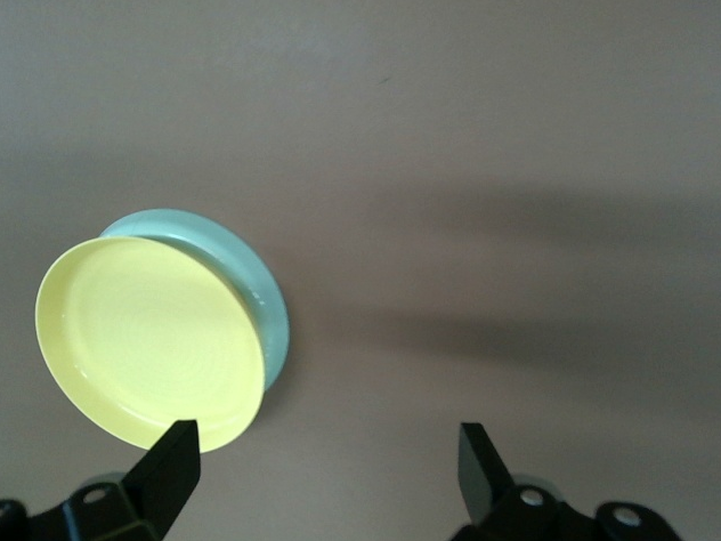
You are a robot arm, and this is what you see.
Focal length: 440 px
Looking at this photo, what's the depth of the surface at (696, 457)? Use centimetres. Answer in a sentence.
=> The distance between the lens and the surface at (696, 457) is 32.4 cm.
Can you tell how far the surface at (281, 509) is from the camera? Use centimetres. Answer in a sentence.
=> The distance from the camera to the surface at (281, 509) is 41.0 cm.
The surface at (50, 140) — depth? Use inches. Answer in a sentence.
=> The surface at (50, 140) lies at roughly 13.0 in from the camera.
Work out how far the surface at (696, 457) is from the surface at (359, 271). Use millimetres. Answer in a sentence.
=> The real-world distance between the surface at (696, 457) and the surface at (359, 271) is approximately 287 mm.
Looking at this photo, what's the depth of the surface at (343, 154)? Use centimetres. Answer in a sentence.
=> From the lens, the surface at (343, 154) is about 29.8 cm away.
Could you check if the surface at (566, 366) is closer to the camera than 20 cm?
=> No
